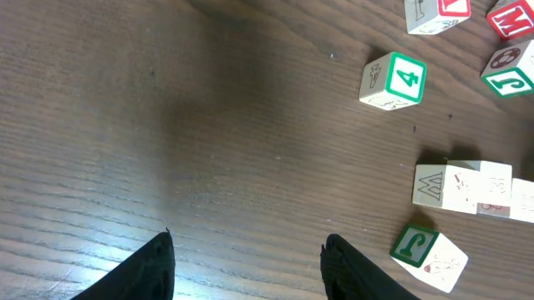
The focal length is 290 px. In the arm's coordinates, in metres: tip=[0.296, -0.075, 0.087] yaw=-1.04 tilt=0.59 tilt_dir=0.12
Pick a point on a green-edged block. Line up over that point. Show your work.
Green-edged block: pixel (417, 239)
Spot straight below the gripper: (207, 209)
Error right in the picture ~ 0.147 m
Error up in the picture ~ -0.022 m
Picture right, in the arm's axes = (cos(yaw), sin(yaw)) = (cos(-1.04), sin(-1.04)) = (0.506, -0.862)
Picture up, in the arm's axes = (-sin(yaw), cos(yaw)) = (0.862, 0.506)
Move = error right * picture right + error up * picture up = 0.147 * (0.506, -0.862) + (-0.022) * (0.862, 0.506) = (0.055, -0.138) m
New position = tip + move = (0.296, -0.075) + (0.055, -0.138) = (0.351, -0.213) m
Length of the move = sqrt(0.055**2 + (-0.138)**2) = 0.149 m
Lined up to begin with (within 0.02 m)? 0.149 >= 0.02, so no
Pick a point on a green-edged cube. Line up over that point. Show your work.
Green-edged cube: pixel (509, 70)
Spot straight below the gripper: (207, 209)
Error right in the picture ~ 0.230 m
Error up in the picture ~ 0.106 m
Picture right, in the arm's axes = (cos(yaw), sin(yaw)) = (cos(-1.04), sin(-1.04)) = (0.506, -0.862)
Picture up, in the arm's axes = (-sin(yaw), cos(yaw)) = (0.862, 0.506)
Move = error right * picture right + error up * picture up = 0.230 * (0.506, -0.862) + 0.106 * (0.862, 0.506) = (0.208, -0.145) m
New position = tip + move = (0.296, -0.075) + (0.208, -0.145) = (0.504, -0.220) m
Length of the move = sqrt(0.208**2 + (-0.145)**2) = 0.254 m
Lined up to begin with (within 0.02 m)? 0.254 >= 0.02, so no
